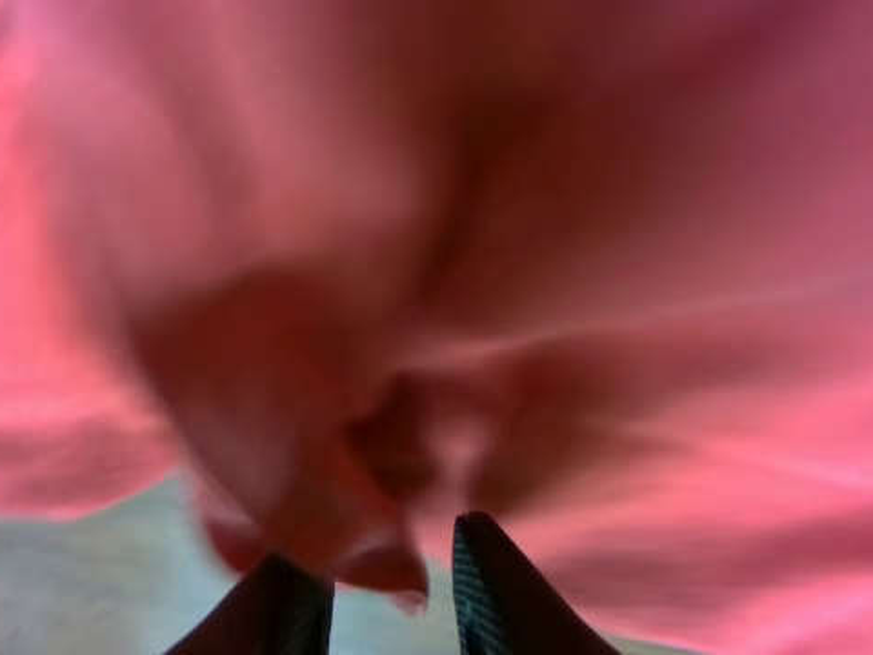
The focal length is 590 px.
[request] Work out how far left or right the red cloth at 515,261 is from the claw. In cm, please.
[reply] right by 2.0 cm
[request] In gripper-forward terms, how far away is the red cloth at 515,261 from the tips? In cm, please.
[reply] 1.7 cm
